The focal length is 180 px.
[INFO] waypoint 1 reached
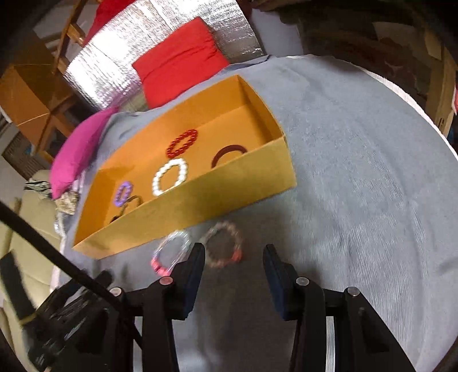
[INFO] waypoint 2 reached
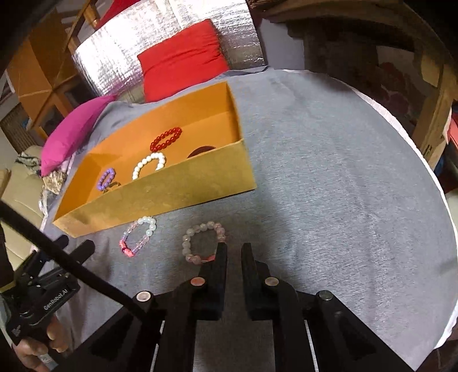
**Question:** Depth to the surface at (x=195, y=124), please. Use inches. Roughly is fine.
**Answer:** around 12 inches

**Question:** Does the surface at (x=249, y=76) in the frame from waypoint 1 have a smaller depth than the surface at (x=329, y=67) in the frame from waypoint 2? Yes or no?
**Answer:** yes

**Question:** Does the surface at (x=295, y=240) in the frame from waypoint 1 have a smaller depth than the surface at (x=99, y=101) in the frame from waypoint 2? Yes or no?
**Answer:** yes

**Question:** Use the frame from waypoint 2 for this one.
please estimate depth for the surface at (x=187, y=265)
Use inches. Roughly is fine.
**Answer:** around 6 inches

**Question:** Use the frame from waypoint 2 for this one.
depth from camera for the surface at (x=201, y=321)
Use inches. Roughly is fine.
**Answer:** around 5 inches

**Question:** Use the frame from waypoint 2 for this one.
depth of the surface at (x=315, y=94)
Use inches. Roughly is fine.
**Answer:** around 10 inches

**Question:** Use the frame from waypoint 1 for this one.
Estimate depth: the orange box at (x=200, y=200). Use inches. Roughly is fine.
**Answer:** around 6 inches

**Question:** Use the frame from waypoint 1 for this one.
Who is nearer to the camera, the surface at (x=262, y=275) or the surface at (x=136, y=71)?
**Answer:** the surface at (x=262, y=275)

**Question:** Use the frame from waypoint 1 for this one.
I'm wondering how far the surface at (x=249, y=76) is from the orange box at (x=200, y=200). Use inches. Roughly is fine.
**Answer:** around 15 inches

